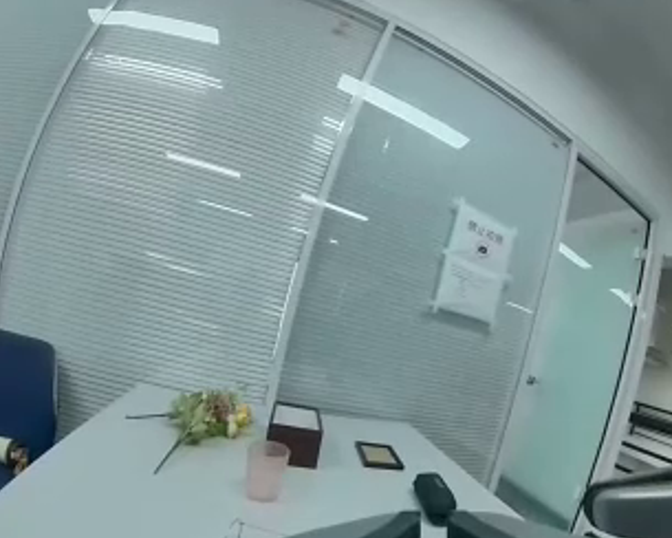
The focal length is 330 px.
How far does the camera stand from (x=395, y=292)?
128.5 cm

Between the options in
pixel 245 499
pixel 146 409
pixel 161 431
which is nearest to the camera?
pixel 245 499

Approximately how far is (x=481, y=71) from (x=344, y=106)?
2.276 feet

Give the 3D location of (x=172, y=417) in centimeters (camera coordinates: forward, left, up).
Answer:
(78.6, 42.7, -34.5)

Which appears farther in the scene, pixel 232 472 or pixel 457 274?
pixel 457 274

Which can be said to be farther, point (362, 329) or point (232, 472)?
point (362, 329)

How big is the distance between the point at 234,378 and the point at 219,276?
34.7 cm

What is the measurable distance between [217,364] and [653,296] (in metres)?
2.634

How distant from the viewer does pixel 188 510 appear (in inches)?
18.04

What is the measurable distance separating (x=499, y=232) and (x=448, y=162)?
15.04 inches

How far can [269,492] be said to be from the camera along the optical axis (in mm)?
528

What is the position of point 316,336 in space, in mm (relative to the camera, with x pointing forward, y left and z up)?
(1217, 77, -239)

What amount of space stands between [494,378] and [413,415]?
1.436ft

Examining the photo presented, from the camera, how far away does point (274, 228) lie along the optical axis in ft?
4.020

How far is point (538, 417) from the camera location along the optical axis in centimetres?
143.7

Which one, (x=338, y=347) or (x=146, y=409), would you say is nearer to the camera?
(x=146, y=409)

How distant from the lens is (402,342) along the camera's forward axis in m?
1.269

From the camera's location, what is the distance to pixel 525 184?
1.457 meters

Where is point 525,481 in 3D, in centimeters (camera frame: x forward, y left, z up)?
(138.4, -101.5, -117.4)

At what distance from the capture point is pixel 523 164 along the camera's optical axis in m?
1.466

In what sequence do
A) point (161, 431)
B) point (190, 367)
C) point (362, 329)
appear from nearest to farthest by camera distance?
point (161, 431), point (190, 367), point (362, 329)

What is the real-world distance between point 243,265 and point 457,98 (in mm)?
1152

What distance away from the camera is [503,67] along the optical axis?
59.09 inches
